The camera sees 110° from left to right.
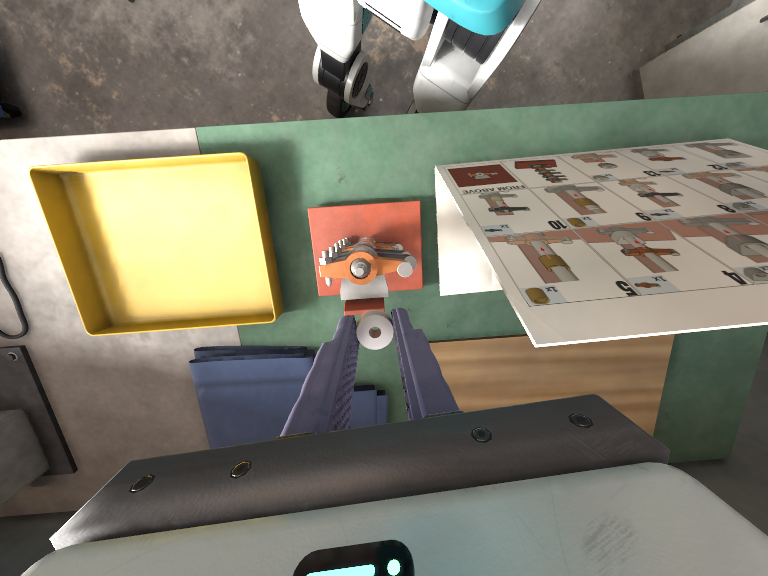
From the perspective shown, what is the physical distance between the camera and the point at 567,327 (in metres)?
0.17

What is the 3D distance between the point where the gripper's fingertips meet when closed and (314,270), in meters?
0.24

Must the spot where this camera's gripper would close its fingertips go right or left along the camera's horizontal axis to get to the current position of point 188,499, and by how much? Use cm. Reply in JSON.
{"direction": "left", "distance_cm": 3.6}

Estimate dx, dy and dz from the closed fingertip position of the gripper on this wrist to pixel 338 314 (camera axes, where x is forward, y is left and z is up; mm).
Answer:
(231, 67, -14)

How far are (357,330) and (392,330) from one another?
2.5 centimetres

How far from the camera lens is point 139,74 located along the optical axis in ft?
3.49

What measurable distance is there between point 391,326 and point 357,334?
2.5 cm

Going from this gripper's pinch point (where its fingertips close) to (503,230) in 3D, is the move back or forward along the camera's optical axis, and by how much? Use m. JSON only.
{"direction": "forward", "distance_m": 0.051}

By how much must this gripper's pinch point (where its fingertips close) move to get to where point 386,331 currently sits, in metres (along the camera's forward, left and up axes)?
(-0.013, -0.009, -0.002)

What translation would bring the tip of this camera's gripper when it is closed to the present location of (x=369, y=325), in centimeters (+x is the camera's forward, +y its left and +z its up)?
(-1.5, 0.4, 0.3)

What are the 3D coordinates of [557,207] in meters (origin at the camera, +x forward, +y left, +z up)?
(0.281, -0.180, 0.084)

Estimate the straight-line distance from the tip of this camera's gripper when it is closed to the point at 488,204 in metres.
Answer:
0.19

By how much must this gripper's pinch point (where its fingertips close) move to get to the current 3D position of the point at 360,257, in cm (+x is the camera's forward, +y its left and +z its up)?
(1.0, 1.2, 5.4)

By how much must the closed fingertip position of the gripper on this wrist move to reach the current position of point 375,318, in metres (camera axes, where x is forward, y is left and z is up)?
(-0.016, -0.001, 0.008)

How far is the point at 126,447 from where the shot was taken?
48.6 cm

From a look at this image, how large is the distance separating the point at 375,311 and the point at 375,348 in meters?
0.03

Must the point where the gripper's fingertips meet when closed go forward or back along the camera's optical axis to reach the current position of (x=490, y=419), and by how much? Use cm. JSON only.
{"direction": "back", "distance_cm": 13.7}

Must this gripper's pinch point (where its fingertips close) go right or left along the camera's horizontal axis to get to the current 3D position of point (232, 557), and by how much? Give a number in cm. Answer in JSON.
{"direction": "left", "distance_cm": 1.9}

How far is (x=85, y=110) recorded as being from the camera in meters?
1.09

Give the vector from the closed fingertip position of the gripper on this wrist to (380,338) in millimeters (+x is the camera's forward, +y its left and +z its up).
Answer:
(-12, -4, -7)
